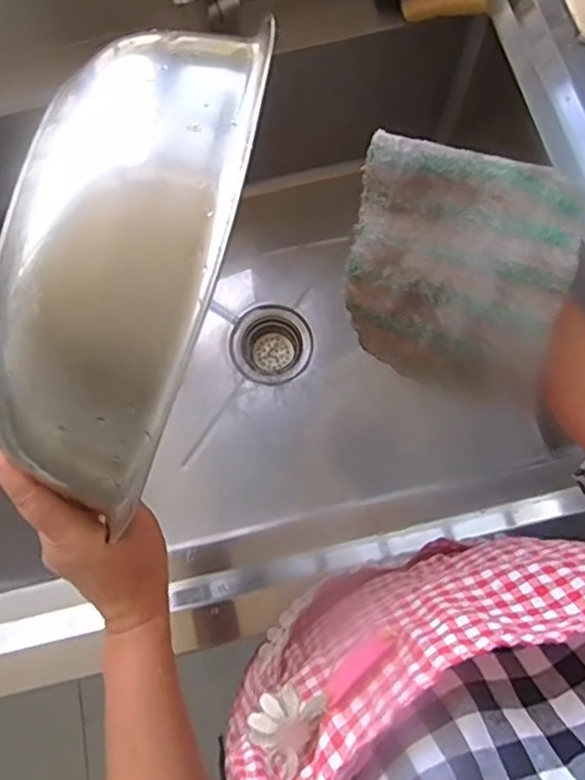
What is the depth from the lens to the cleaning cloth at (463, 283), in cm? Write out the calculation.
Edges: (485, 153), (433, 383)
Actual span across the view ≈ 15.7 cm
Span in the image = sqrt((485 - 433)^2 + (383 - 153)^2) = 236 px
Focal length ≈ 660 px
Distance from the camera = focal length * actual span / span in the image = 660 * 15.7 / 236 = 43.9 cm
